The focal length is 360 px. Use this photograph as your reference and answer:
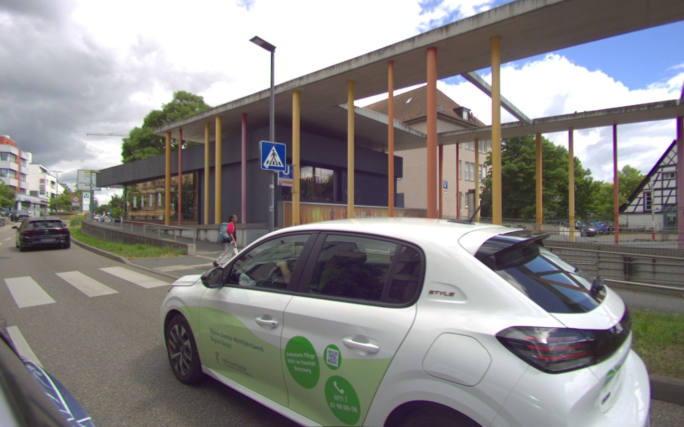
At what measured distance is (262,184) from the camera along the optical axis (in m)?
17.0

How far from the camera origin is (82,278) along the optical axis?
882cm

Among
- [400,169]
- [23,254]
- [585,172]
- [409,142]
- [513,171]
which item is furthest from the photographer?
[585,172]

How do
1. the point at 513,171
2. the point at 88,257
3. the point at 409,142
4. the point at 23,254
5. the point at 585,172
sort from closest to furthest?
the point at 88,257 → the point at 23,254 → the point at 409,142 → the point at 513,171 → the point at 585,172

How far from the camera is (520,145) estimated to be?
29.9m

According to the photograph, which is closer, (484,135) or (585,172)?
(484,135)

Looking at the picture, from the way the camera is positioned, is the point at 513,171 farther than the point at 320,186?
Yes

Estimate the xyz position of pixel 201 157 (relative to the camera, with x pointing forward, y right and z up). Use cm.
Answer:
(2028, -772, 305)

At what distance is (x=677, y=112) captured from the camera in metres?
15.5

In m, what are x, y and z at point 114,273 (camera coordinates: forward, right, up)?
(9.55, -5.98, -1.61)

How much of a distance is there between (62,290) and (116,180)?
24.6m

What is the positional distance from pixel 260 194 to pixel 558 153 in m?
24.2

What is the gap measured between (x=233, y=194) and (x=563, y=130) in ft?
59.0

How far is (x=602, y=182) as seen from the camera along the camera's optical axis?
44.2m

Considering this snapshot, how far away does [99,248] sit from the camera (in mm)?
15338

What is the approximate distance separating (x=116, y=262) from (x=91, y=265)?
27.3 inches

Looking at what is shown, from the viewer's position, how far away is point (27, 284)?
8163 mm

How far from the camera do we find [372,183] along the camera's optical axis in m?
22.6

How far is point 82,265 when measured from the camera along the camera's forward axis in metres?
11.3

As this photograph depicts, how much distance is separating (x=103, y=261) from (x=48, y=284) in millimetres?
4281

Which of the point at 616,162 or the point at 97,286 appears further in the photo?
the point at 616,162

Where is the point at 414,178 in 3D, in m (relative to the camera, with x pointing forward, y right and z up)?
(39.90, 8.79, 3.65)

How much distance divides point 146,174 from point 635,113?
2820 centimetres
